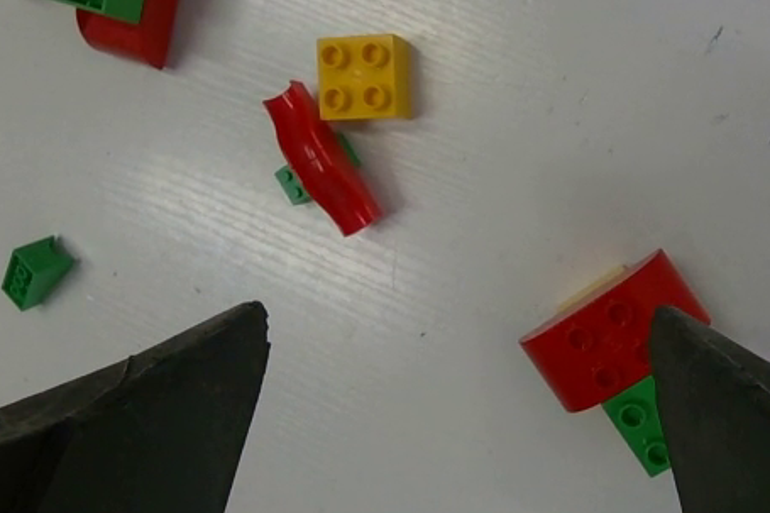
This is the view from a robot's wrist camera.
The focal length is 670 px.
(1) To push the yellow lego seen at 366,75 toward the red lego seen at 608,334, should I put my hand on the right or left side of the yellow lego seen at 366,75, as seen from the camera?
Solution: left
(2) If someone blew on the red lego seen at 608,334 from the side facing away from the middle of the photo, which way would it drift in the image, right or left?
Solution: left
(3) If this photo were turned upside down, which would then appear lower in it: the yellow lego seen at 366,75 or the red lego seen at 608,334?
Solution: the yellow lego
